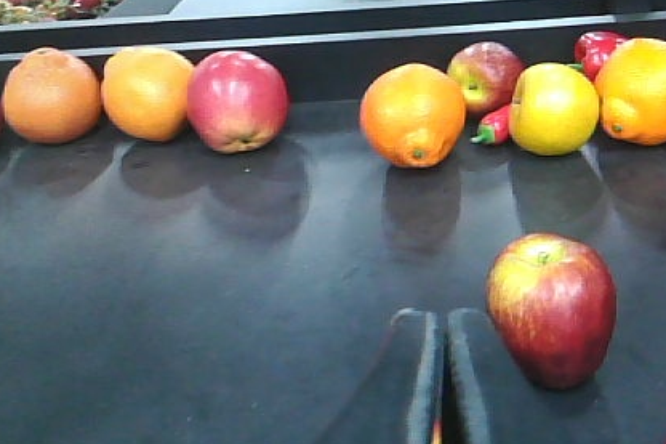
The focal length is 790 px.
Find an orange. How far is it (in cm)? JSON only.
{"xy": [413, 104], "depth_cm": 68.4}
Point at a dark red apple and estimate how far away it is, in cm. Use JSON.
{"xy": [239, 101], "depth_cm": 74.0}
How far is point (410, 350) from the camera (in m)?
0.102
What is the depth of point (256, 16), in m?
0.957
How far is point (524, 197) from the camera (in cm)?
66.8
